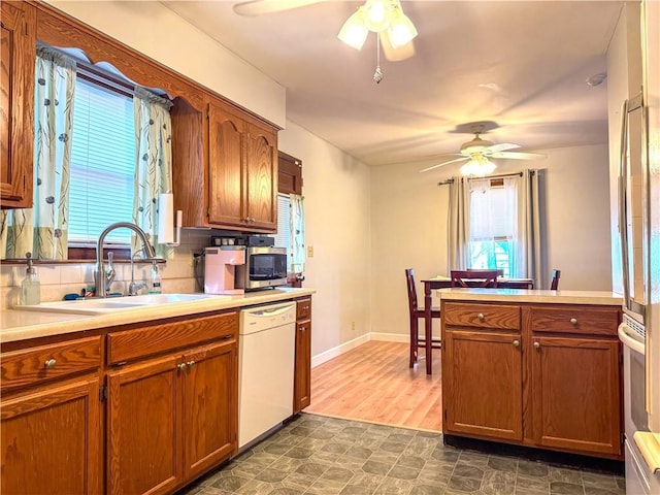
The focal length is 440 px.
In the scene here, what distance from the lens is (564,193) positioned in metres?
5.18

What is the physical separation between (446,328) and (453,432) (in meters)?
0.60

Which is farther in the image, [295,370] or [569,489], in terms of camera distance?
[295,370]

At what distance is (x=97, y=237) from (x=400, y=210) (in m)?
4.31

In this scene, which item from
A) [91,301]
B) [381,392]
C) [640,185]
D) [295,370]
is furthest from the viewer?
[381,392]

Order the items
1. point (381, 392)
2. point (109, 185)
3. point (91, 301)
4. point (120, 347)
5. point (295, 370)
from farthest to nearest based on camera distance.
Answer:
1. point (381, 392)
2. point (295, 370)
3. point (109, 185)
4. point (91, 301)
5. point (120, 347)

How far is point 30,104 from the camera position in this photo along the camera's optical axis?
5.57 ft

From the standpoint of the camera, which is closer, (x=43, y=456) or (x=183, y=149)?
(x=43, y=456)

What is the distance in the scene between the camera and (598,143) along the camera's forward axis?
503cm

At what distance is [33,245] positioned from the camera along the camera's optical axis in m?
1.95

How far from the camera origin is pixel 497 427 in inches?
97.9

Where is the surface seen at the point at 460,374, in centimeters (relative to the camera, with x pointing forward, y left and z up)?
(258, -76, -75)

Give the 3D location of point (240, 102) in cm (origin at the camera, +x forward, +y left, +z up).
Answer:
(293, 59, 96)

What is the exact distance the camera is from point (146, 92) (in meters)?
2.57

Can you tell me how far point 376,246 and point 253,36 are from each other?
3.92 m

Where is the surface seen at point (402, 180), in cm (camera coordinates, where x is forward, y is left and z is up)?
(603, -99, 91)

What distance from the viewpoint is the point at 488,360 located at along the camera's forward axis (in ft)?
8.27

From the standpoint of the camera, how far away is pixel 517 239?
17.2 feet

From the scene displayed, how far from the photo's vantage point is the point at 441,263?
18.9 ft

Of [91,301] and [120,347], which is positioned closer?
[120,347]

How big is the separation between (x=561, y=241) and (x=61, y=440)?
523 centimetres

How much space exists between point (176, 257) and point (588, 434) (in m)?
2.57

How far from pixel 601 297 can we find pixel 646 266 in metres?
1.43
